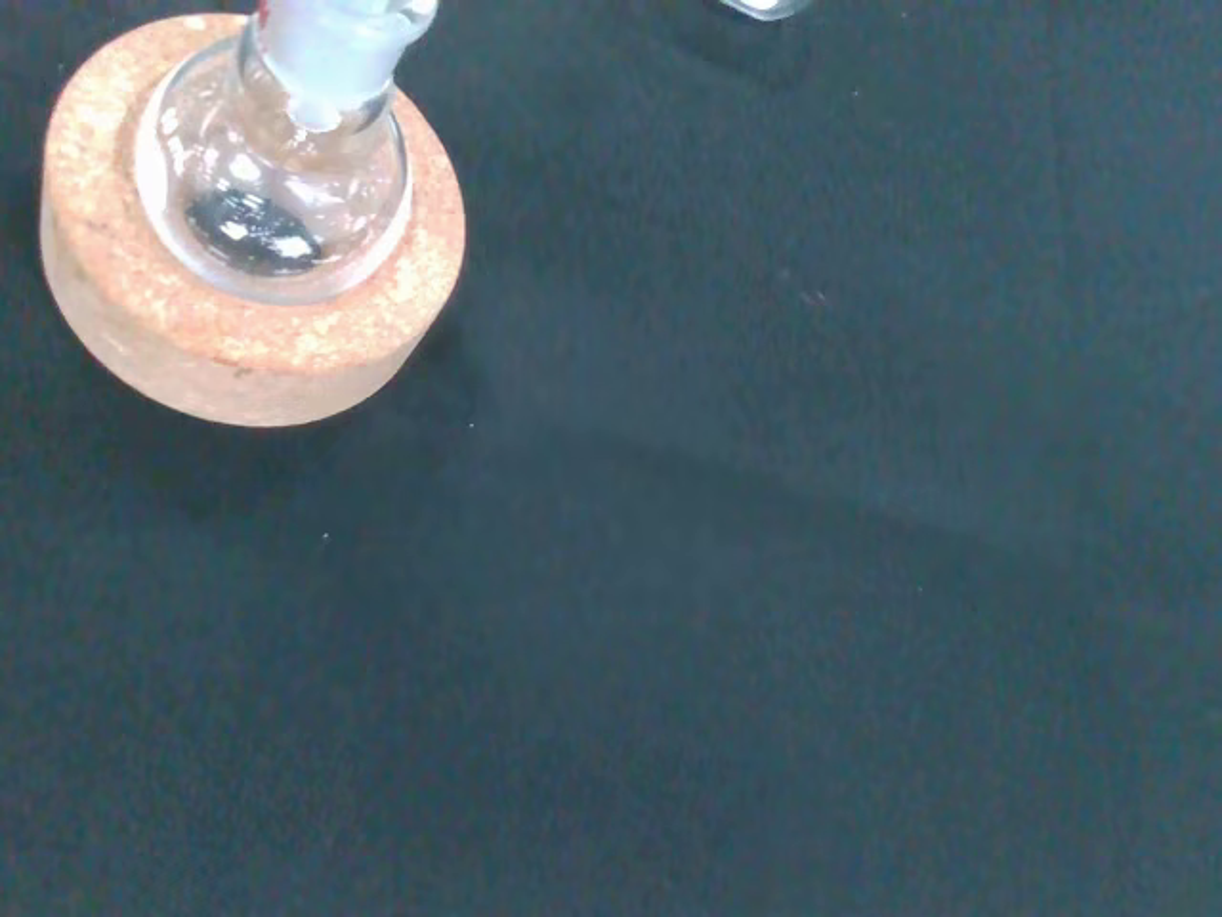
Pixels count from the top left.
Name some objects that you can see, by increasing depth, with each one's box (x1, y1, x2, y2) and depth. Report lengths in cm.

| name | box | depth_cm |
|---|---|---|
| clear glass object | [134, 0, 437, 306] | 20.3 |
| cork ring stand | [40, 15, 466, 426] | 20.9 |

